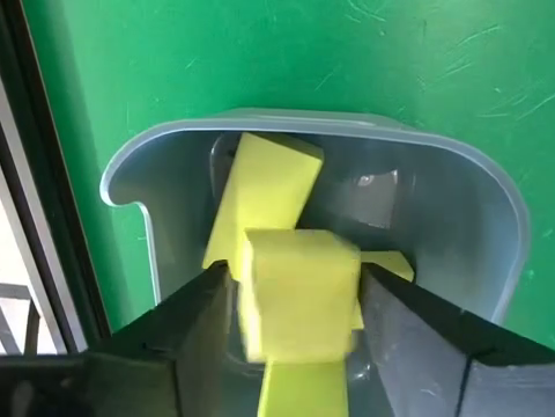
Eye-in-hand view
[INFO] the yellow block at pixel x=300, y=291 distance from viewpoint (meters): 0.098
